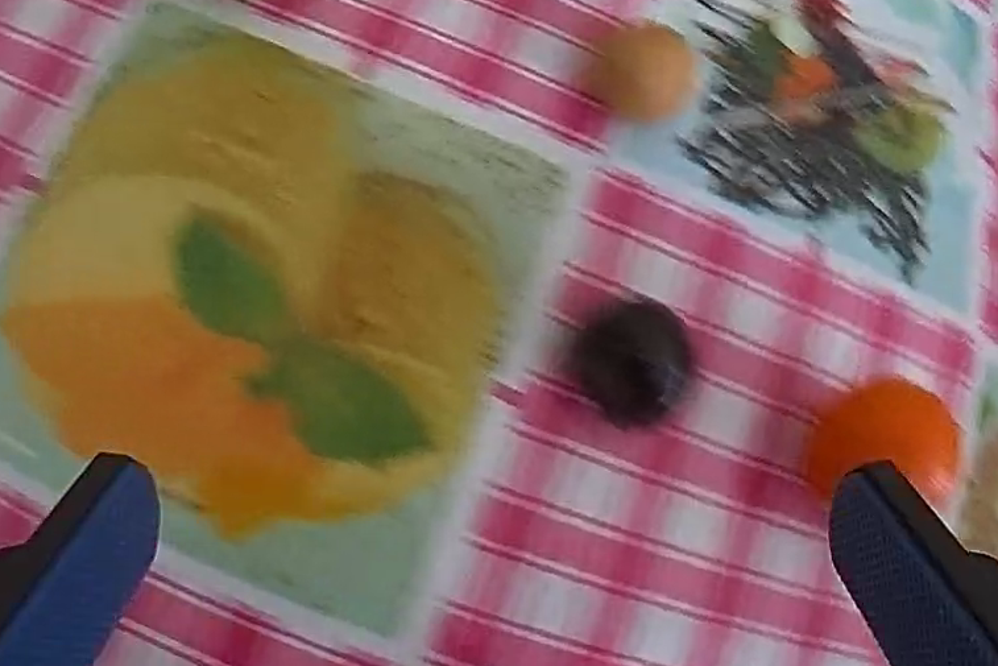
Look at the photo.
Question: If the photo is cropped starting at the lower edge, would the small brown fruit seen at <644, 74> be removed before the dark plum?
Answer: no

Question: To set a block down between the orange seen at <883, 435> and the dark plum in the image, which side of the orange seen at <883, 435> should it go on, left or right?
Answer: left

Question: Suppose a tracker confused the two and placed the orange seen at <883, 435> at the dark plum's location. In the image, is its error toward the right or left?
Answer: left

